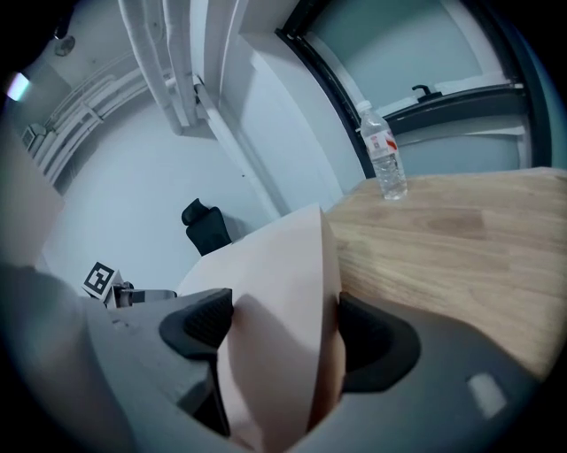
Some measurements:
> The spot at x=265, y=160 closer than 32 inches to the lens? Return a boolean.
false
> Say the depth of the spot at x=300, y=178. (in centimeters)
about 91.5 centimeters
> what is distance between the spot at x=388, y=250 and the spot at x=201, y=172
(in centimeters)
about 172.0 centimeters
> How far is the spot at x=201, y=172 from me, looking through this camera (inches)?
about 51.9 inches
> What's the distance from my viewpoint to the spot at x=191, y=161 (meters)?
about 1.255 meters
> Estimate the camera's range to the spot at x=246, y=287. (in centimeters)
about 10.2 centimeters
